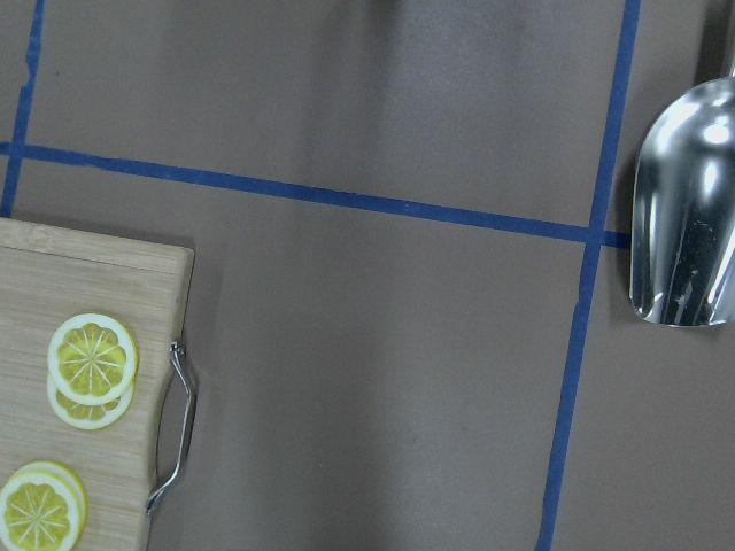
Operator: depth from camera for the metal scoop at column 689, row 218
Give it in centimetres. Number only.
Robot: 31.5
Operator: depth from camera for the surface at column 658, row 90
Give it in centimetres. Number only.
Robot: 34.0
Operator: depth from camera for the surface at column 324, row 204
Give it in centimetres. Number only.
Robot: 35.4
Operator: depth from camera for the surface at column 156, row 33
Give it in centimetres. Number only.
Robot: 36.3
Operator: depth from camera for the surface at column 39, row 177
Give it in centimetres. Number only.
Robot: 36.7
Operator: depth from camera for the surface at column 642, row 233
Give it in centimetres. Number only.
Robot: 32.4
